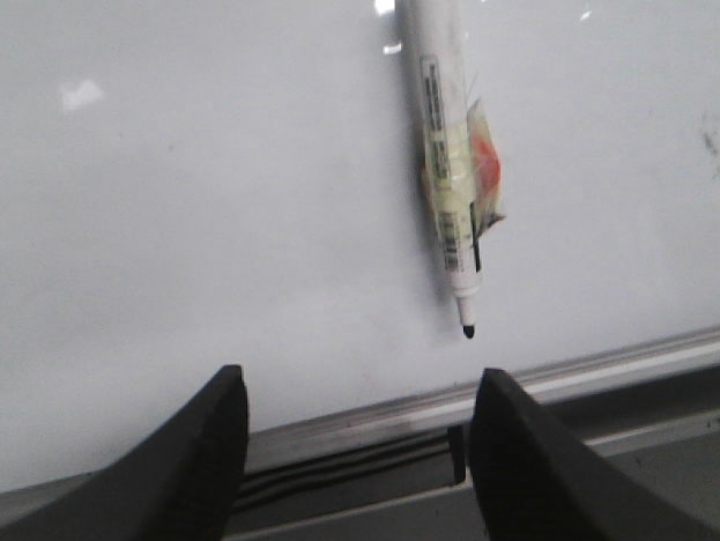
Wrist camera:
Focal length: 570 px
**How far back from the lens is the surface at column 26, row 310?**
23.5 centimeters

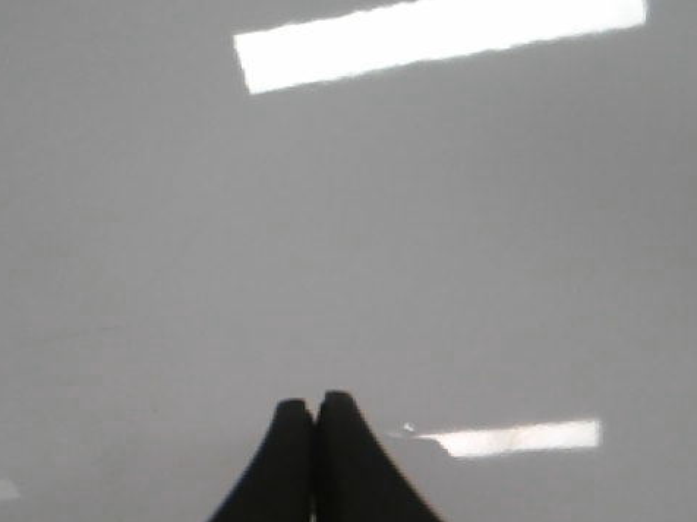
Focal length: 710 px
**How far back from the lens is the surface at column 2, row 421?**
25.4 centimeters

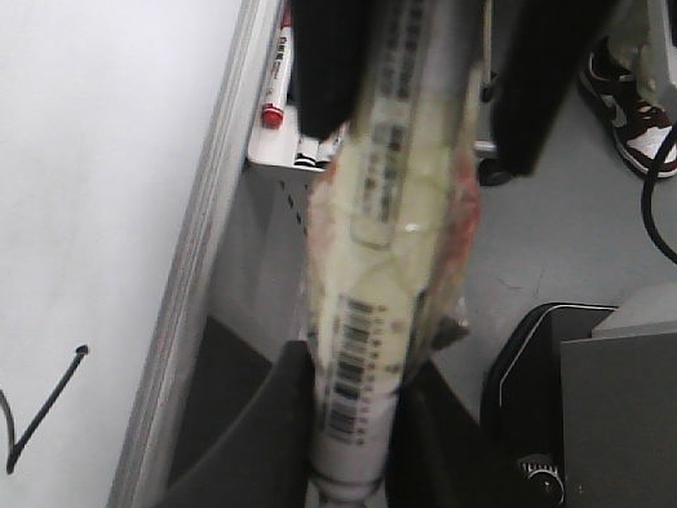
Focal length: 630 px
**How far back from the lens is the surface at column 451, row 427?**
8.6 centimeters

